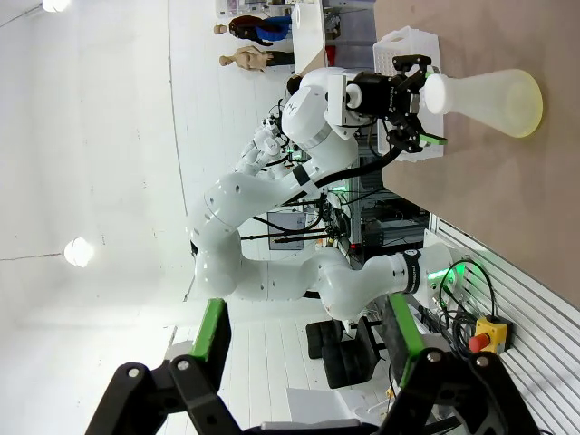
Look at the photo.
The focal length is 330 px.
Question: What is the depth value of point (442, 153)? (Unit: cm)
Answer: 64.2 cm

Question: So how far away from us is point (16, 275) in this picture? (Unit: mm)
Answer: 3989 mm

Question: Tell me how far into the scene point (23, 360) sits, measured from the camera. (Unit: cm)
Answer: 280.8 cm

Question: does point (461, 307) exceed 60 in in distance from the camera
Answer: no

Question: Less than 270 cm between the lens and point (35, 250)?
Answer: no

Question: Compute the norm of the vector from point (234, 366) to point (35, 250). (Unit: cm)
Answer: 391.2 cm

